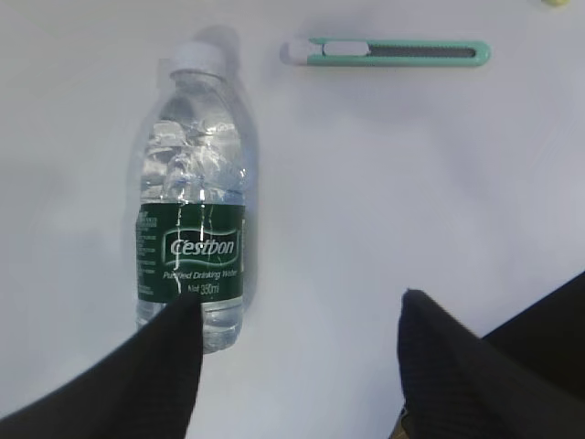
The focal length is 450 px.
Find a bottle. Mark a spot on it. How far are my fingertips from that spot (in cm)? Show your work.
Where the fingertips would meet: at (302, 322), depth ≈ 12.0 cm
Bottle: at (194, 180), depth ≈ 24.8 cm
Ahead = object depth - fingertip depth = 24.8 - 12.0 = 12.8 cm
Right of the fingertips ≈ -5.7 cm
Down from the fingertips ≈ -4.5 cm
Straight-line distance = √(ahead² + right² + down²) = √(12.8² + (-5.7)² + (-4.5)²) = 14.7 cm
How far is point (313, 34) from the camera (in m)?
0.30
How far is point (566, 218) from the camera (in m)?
0.29
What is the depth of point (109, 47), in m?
0.31
